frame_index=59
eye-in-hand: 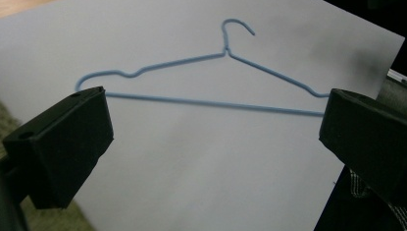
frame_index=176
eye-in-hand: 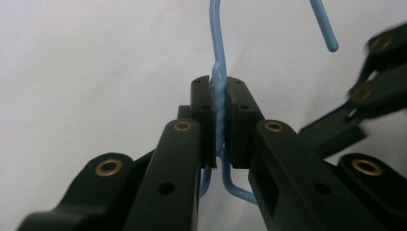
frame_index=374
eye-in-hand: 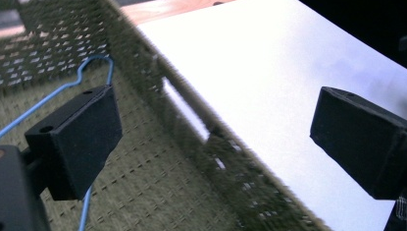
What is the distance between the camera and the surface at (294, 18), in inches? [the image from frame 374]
Its depth is about 22.4 inches.

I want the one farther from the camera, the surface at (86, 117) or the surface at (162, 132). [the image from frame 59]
The surface at (162, 132) is further.

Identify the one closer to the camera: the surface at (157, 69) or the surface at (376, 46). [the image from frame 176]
The surface at (376, 46) is closer to the camera.

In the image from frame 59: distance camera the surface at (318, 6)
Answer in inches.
Maybe 18.4 inches.

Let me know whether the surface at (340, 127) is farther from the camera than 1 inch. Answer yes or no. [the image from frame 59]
yes

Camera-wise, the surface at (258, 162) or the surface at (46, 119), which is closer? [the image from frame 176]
The surface at (258, 162) sits closer.

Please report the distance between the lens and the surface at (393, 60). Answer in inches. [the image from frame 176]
Somewhere near 3.7 inches.

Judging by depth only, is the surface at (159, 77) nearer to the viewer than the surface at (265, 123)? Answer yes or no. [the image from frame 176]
no

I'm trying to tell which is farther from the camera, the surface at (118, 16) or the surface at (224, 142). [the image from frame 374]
The surface at (118, 16) is the more distant one.

